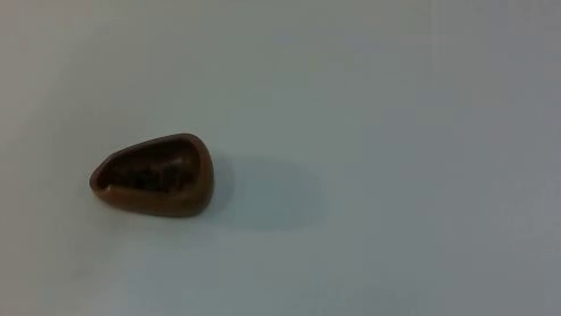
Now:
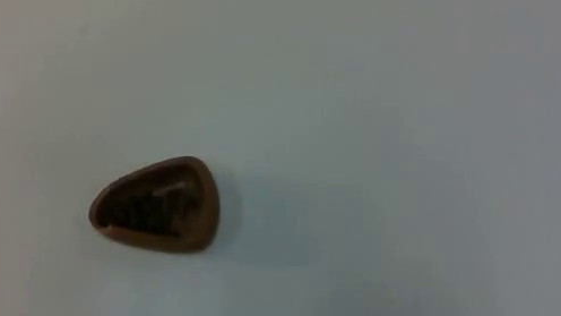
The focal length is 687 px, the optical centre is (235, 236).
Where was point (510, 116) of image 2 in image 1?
[482, 116]
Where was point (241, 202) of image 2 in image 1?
[234, 179]
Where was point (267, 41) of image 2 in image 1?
[261, 63]
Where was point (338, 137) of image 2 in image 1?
[325, 131]
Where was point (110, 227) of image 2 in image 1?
[109, 189]
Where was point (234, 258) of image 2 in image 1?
[226, 223]
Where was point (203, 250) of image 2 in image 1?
[196, 215]
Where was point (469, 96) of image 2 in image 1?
[444, 102]
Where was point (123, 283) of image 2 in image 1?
[118, 242]
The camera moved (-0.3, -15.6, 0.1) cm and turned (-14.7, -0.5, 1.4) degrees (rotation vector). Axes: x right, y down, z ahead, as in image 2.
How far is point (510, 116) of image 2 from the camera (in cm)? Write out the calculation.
Same point in image 1: (482, 116)
Lens distortion: small
With the camera's turn undone = (482, 116) rotated by (14.7, 0.5, -1.4) degrees = (505, -86)
Shift in y = -86 − 116 = -202 px
Pixels from centre = -86 − 236 = -322 px
Depth = (focal length × move down − pixels from centre × move ahead) / shift = (687 × (-15.6) − (-322) × 0.1) / (-202) = (-10717.2 − (-32.2)) / (-202) = -10685 / (-202) = 52.9 cm
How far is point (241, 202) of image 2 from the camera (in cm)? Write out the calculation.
Same point in image 1: (234, 179)
Lens distortion: small
With the camera's turn undone = (234, 179) rotated by (14.7, 0.5, -1.4) degrees = (236, -7)
Shift in y = -7 − 202 = -209 px
Pixels from centre = -7 − 236 = -243 px
Depth = (focal length × move down − pixels from centre × move ahead) / shift = (687 × (-15.6) − (-243) × 0.1) / (-209) = (-10717.2 − (-24.3)) / (-209) = -10692.9 / (-209) = 51.2 cm
